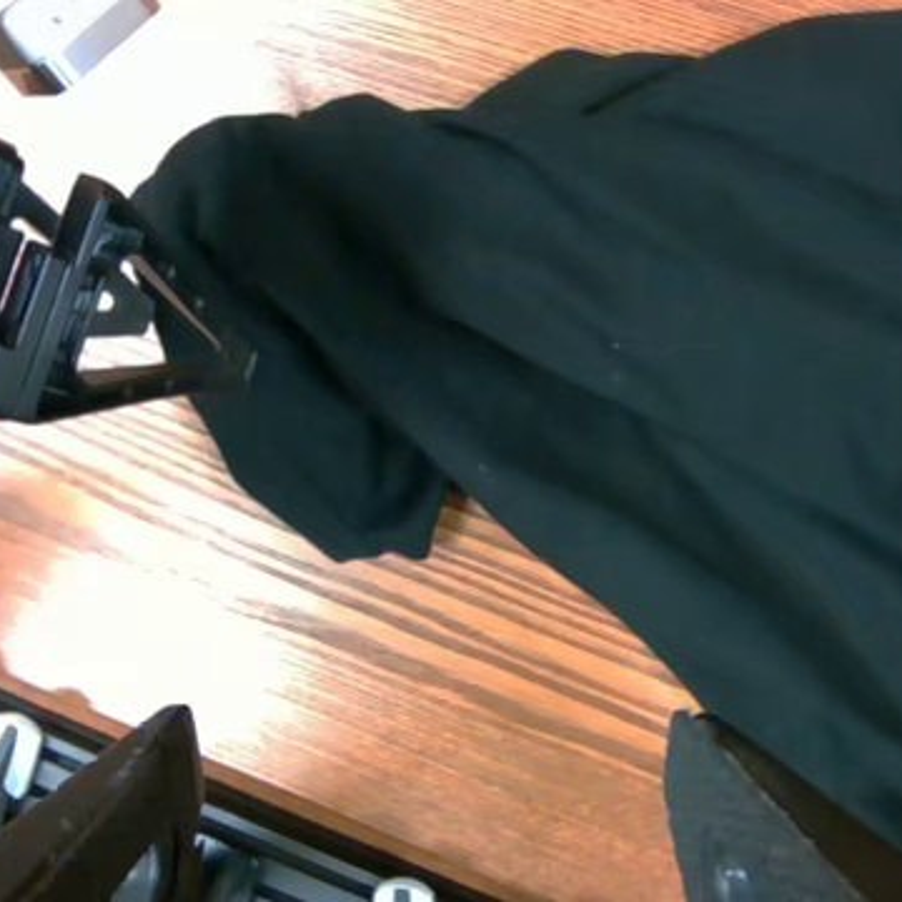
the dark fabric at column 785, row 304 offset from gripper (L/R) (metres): 0.124 to the right
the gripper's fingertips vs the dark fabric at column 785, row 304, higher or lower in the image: lower
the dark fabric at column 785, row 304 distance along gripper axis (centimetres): 22.9
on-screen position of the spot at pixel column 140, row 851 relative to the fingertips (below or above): below
